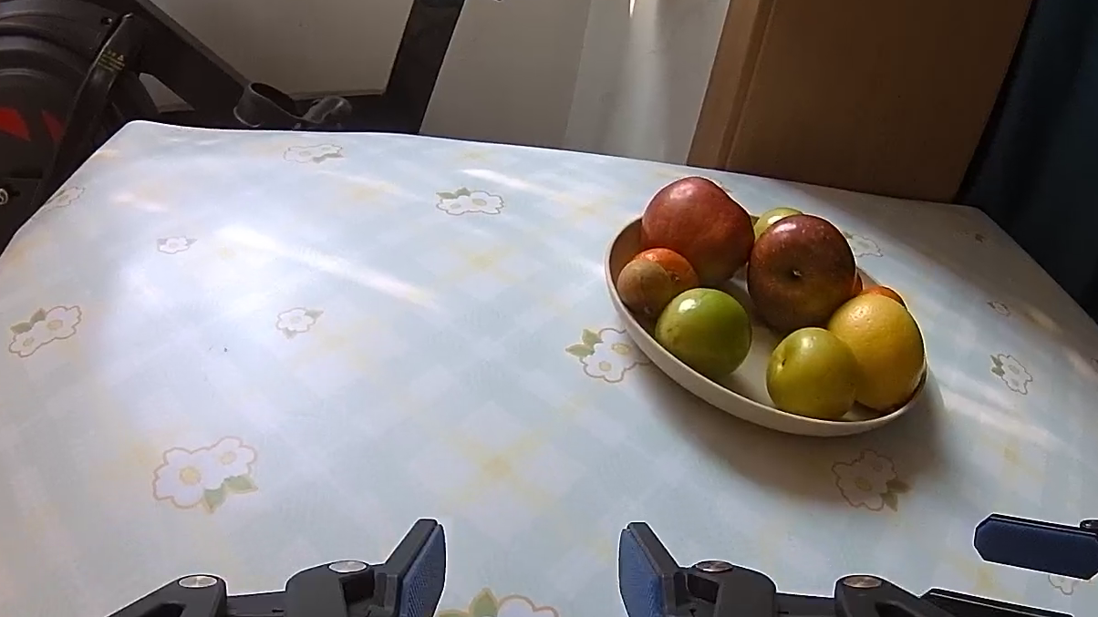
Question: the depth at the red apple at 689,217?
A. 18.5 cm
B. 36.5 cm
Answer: B. 36.5 cm

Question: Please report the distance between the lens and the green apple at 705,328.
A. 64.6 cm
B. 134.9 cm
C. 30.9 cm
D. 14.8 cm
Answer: C. 30.9 cm

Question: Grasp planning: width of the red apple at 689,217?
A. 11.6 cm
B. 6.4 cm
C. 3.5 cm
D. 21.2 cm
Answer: B. 6.4 cm

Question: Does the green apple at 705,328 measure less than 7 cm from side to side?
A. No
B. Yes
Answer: B. Yes

